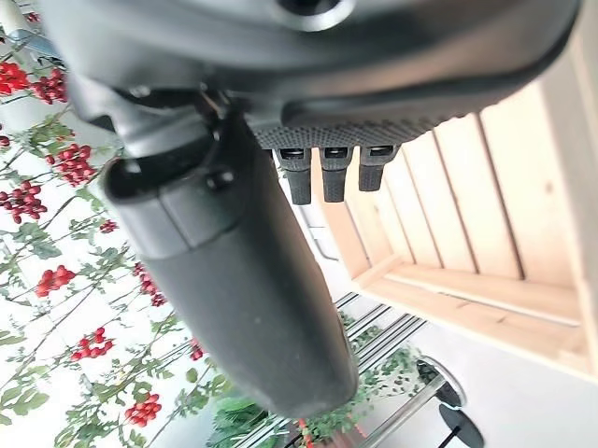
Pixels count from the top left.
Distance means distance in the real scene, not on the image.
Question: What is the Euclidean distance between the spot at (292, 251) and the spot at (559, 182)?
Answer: 26 centimetres

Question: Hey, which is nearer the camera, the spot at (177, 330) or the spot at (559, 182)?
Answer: the spot at (559, 182)

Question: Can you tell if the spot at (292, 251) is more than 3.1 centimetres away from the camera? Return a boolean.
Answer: true

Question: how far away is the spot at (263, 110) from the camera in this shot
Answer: 6 centimetres

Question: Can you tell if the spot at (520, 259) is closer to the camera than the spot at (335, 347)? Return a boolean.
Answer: false

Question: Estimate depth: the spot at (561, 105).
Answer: 21 centimetres

